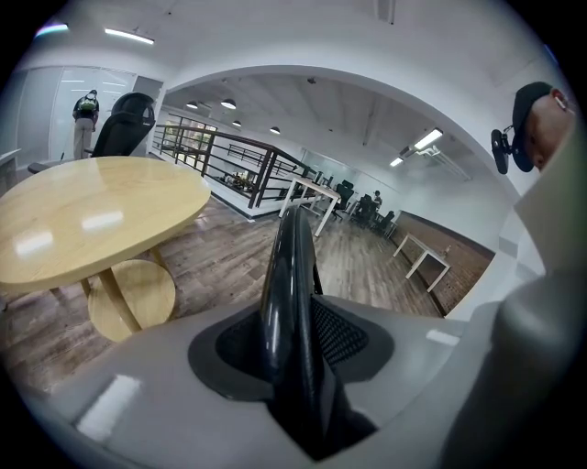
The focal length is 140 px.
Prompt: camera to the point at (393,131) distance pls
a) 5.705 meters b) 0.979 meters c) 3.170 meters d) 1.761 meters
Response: c

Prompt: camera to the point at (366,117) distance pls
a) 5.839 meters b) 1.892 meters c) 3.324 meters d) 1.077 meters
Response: c

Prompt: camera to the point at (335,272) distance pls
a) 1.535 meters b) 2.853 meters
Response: a

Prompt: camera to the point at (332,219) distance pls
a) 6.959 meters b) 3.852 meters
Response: b

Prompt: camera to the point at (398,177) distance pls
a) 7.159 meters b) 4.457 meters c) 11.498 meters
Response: b

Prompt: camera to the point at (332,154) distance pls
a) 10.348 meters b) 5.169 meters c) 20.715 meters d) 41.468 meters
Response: b

